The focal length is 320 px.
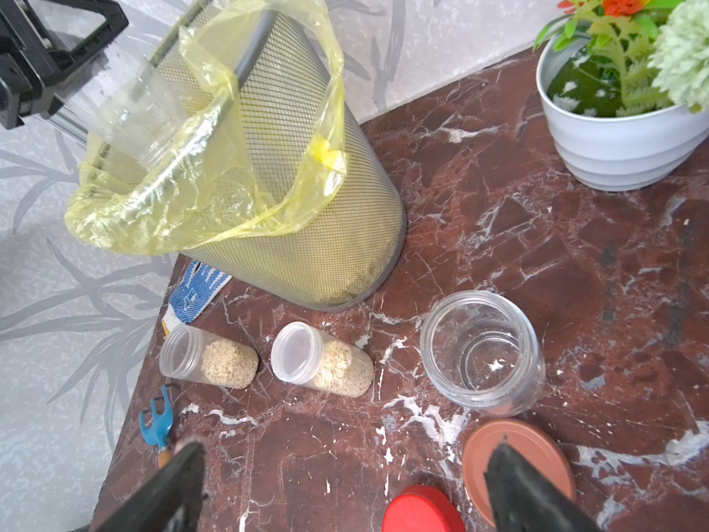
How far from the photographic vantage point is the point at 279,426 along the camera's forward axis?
42.7 centimetres

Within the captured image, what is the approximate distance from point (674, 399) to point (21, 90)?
501 mm

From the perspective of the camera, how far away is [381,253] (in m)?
0.40

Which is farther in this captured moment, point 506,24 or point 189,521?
point 506,24

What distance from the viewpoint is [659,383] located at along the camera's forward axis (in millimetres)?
258

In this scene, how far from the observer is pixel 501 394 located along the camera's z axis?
220mm

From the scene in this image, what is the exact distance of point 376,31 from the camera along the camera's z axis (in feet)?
1.59

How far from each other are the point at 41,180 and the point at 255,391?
615 millimetres

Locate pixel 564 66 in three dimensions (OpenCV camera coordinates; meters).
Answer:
(0.194, -0.173, 0.310)

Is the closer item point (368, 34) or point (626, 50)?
point (626, 50)

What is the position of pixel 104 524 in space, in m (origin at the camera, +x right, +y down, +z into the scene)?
(-0.049, 0.048, 0.060)

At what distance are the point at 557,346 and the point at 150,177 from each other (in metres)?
0.36

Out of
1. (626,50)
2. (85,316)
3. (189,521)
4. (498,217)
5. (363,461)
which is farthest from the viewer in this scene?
(85,316)

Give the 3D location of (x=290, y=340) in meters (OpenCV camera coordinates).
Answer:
(-0.065, 0.070, 0.315)

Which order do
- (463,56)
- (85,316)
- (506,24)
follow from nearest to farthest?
1. (506,24)
2. (463,56)
3. (85,316)

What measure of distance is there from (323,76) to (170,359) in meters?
0.38

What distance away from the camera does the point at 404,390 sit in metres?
0.36

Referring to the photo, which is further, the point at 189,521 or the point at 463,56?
the point at 463,56

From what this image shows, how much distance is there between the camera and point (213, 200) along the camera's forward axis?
0.23 metres

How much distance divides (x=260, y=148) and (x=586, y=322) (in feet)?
1.02

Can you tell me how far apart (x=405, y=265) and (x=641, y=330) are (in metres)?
0.23

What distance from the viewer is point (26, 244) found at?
60.4cm

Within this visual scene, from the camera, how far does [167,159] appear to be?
7.98 inches
